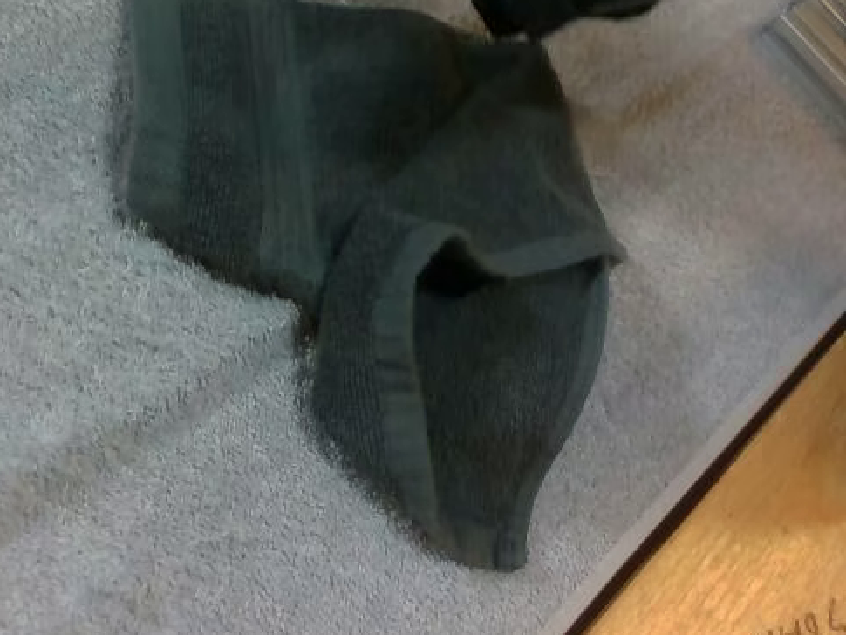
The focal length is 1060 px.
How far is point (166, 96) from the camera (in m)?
0.37
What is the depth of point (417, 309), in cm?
37.5
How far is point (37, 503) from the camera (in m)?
0.31
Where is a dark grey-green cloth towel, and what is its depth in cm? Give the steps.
Position in the image: (367, 166)
Edges: (129, 208), (602, 330)
Apparent size = √((602 - 129)² + (330 - 208)²) = 488 px
True size ≈ 18.0 cm
Distance = focal length × true size / apparent size = 1060 × 18.0 / 488 = 39.1 cm
